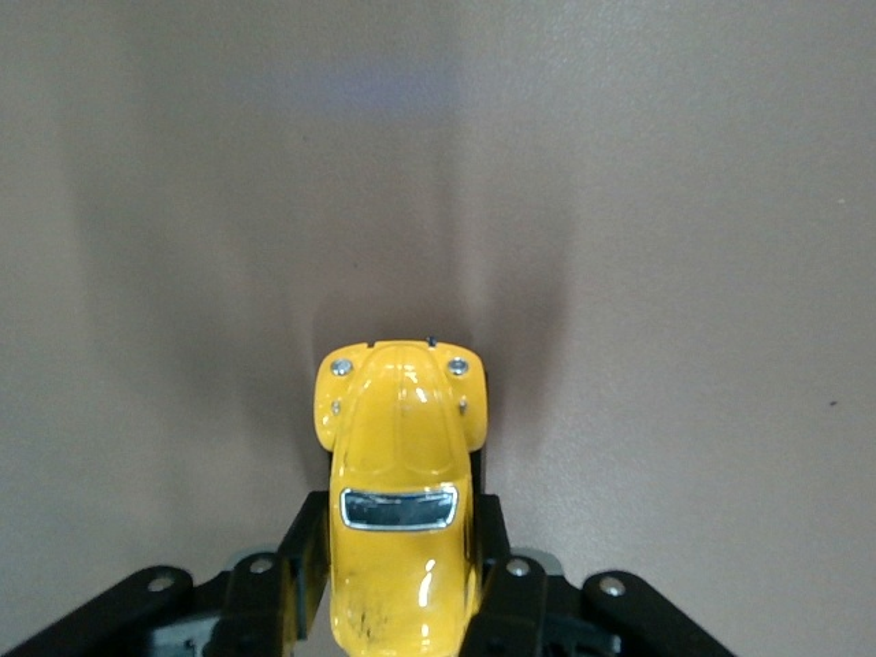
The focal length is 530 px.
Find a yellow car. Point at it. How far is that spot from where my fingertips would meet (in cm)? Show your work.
Where the fingertips would meet: pixel (406, 523), depth ≈ 16.4 cm
Yellow car: pixel (400, 407), depth ≈ 13.6 cm
Ahead = object depth − fingertip depth = 13.6 − 16.4 = -2.8 cm
Right of the fingertips ≈ 0.0 cm
Down from the fingertips ≈ -4.0 cm
Distance = √(ahead² + right² + down²) = √((-2.8)² + 0.0² + (-4.0)²) = 4.9 cm
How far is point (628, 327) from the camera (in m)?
0.150
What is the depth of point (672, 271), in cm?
14.6
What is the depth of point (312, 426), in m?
0.159
